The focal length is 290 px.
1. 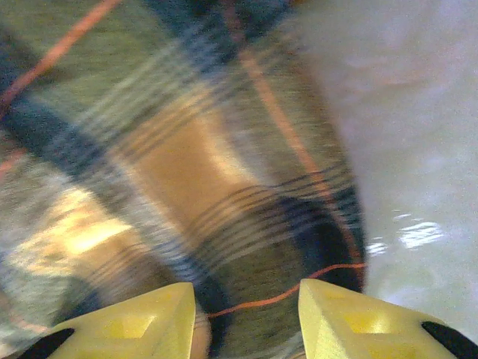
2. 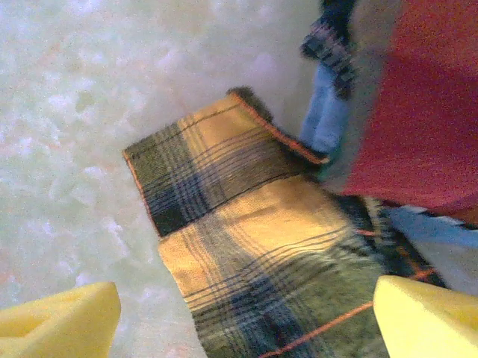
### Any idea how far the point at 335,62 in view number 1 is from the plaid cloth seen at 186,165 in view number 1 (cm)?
roughly 7.3 centimetres

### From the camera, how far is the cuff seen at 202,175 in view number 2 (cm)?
roughly 15.4 centimetres

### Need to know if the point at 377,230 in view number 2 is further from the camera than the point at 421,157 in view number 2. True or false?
true

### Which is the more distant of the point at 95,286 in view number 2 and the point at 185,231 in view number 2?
the point at 185,231 in view number 2

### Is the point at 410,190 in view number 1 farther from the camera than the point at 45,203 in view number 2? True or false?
false

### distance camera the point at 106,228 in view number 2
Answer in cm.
roughly 17.0 centimetres

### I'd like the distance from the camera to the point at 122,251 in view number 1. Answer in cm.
roughly 14.9 centimetres

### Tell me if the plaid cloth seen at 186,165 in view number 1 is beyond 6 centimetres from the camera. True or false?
true

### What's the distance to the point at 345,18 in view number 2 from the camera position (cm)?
roughly 9.3 centimetres

